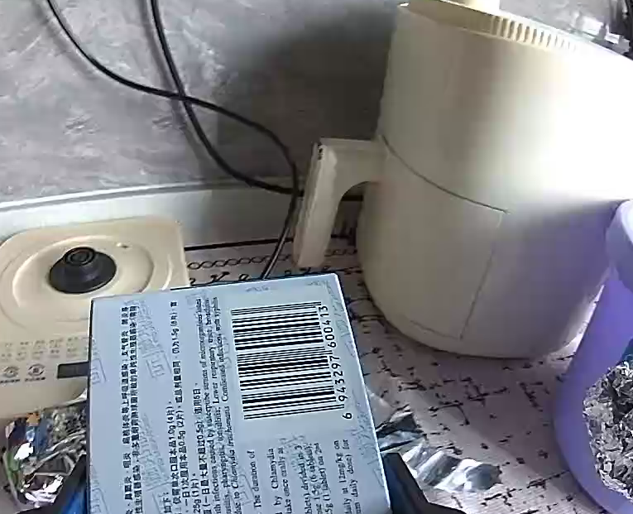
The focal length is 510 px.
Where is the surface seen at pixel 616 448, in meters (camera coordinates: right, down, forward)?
(0.185, 0.104, 0.252)

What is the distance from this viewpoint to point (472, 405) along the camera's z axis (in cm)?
35.2

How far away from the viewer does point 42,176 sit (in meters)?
0.414

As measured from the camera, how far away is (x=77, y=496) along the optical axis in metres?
0.085

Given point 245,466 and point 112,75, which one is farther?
point 112,75

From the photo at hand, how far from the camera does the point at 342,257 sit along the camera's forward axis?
1.613 ft

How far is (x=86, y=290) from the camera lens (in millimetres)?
355

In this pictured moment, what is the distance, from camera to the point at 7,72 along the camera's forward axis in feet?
1.154

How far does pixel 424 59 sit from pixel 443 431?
0.817 feet

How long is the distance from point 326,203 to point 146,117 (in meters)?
0.178

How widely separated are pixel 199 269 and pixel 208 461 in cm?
36.2

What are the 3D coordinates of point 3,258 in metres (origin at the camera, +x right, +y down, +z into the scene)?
(-0.267, -0.006, 0.380)

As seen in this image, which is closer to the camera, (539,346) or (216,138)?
(539,346)

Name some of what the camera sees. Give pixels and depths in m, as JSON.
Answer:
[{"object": "pale blue medicine box", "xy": [239, 500], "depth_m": 0.090}, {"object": "cream air fryer", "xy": [512, 177], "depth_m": 0.304}]

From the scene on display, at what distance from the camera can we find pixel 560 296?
35.7 centimetres

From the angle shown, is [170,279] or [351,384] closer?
[351,384]

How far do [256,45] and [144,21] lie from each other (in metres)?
0.099

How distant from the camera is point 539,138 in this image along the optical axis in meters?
0.289
